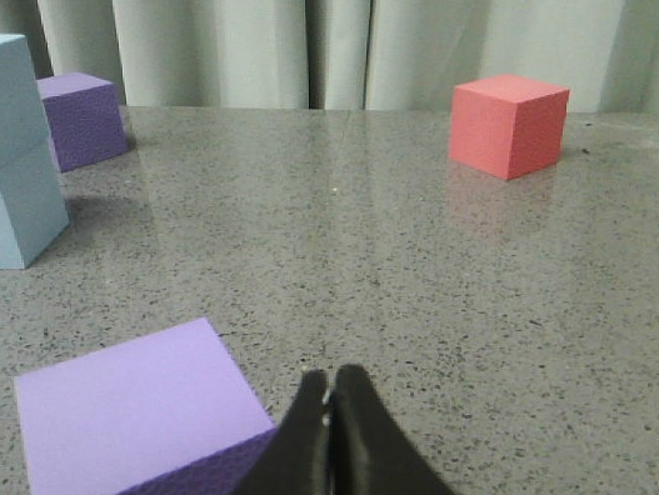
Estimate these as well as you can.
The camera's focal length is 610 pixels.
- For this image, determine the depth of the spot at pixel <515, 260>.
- 35.9 cm, roughly.
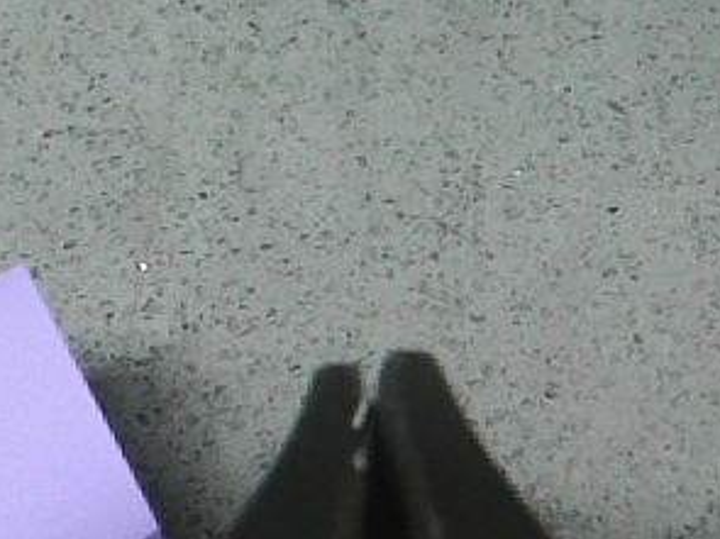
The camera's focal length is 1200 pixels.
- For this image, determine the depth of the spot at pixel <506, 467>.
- 28.5 cm, roughly.
